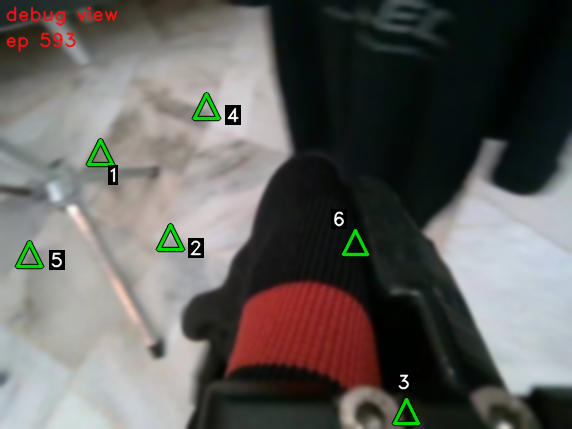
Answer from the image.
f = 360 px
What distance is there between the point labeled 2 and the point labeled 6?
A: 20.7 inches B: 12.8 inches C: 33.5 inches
C: 33.5 inches
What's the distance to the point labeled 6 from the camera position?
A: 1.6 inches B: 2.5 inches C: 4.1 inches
B: 2.5 inches
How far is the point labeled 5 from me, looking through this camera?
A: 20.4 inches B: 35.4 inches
B: 35.4 inches
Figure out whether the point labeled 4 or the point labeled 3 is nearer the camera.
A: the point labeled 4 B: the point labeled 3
B: the point labeled 3
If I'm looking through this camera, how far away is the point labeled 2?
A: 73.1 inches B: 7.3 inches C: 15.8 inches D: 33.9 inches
D: 33.9 inches
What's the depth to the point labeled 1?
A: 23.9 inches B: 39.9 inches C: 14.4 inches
B: 39.9 inches
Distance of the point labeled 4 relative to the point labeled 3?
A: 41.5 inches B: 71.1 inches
A: 41.5 inches
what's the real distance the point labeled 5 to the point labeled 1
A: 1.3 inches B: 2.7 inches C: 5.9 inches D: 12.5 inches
D: 12.5 inches
